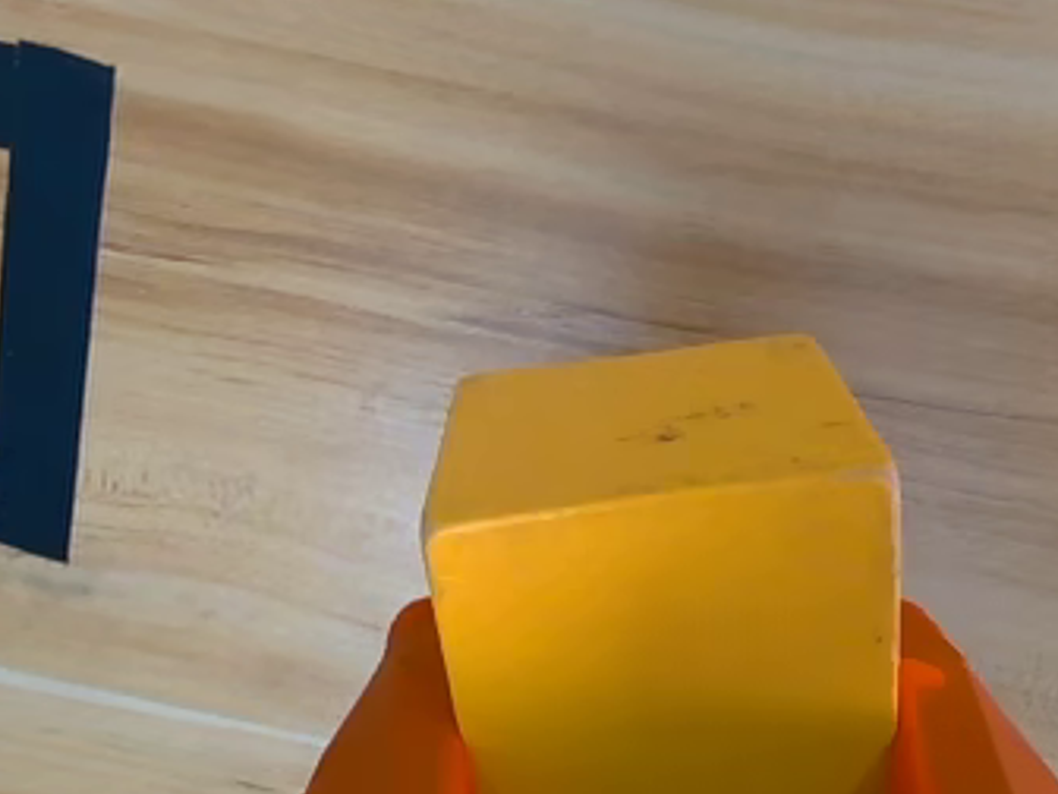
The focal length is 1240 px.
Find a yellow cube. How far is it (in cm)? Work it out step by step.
Pixel: (659, 530)
Opposite edges: (443, 638), (896, 580)
Size in pixels = √((896 - 443)² + (638 - 580)²) = 457 px
Physical size ≈ 4.2 cm
Distance = focal length · physical size / size in pixels = 1240 · 4.2 / 457 = 11.4 cm
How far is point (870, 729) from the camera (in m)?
0.12
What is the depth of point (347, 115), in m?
0.24
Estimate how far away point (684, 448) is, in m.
0.12
